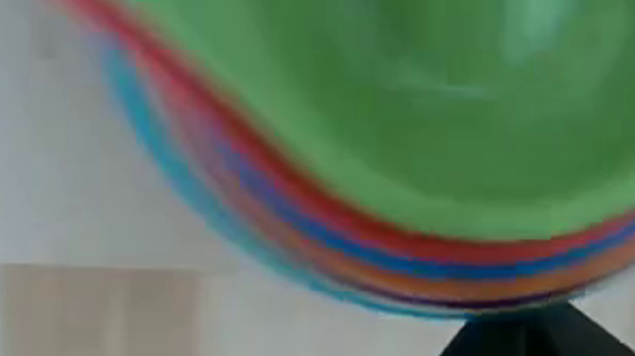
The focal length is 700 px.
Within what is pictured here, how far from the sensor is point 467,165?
5.11 inches

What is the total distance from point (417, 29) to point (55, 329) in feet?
0.305

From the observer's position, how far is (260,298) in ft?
0.480

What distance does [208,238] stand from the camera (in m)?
0.145

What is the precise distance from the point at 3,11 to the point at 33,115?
1.9 cm

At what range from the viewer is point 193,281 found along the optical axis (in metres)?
0.147

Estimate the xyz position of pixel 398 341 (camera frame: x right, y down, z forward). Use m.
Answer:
(0.017, 0.035, 0.146)

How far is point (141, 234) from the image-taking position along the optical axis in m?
0.146

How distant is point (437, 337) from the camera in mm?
145

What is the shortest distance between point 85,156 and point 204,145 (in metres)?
0.025

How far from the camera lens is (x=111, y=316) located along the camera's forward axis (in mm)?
149

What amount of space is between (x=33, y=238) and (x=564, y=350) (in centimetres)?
10.9

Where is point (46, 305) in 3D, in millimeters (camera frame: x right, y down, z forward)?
(-52, 25, 149)

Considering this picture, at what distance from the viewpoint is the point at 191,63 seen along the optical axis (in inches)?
5.23

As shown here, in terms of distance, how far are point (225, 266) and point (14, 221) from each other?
0.040m

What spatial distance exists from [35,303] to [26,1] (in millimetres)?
58

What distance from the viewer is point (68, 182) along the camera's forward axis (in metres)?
0.145

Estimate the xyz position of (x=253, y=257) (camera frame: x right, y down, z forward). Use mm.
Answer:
(-12, 16, 145)
